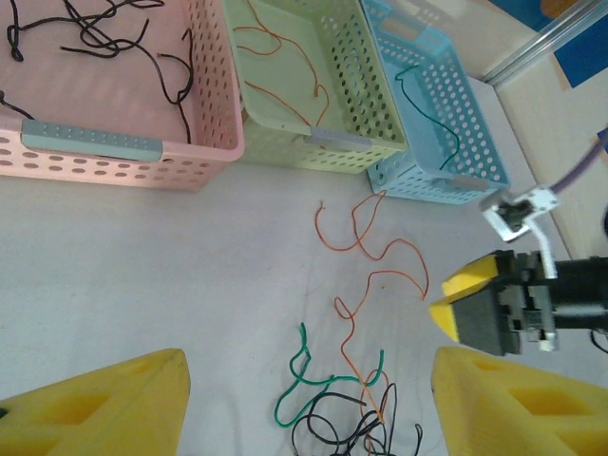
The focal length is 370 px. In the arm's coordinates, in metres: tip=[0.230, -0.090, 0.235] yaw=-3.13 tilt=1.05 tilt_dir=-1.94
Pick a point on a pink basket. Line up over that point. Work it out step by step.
Pink basket: pixel (68, 89)
Going straight down, the gripper lands at: (141, 404)
Error right in the picture ≈ -0.107 m
Error up in the picture ≈ 0.243 m
Picture right, in the arm's axes = (cos(yaw), sin(yaw)) = (cos(-3.13), sin(-3.13)) = (-1.000, -0.012)
Picture up, in the arm's axes = (-sin(yaw), cos(yaw)) = (0.012, -1.000)
Move = error right × picture right + error up × picture up = -0.107 × (-1.000, -0.012) + 0.243 × (0.012, -1.000) = (0.110, -0.242) m
Target = tip + move = (0.230, -0.090) + (0.110, -0.242) = (0.340, -0.332) m
Length of the move = √(0.110² + (-0.242)²) = 0.266 m
Lined up to begin with (within 0.02 m)? 0.266 ≥ 0.02, so no
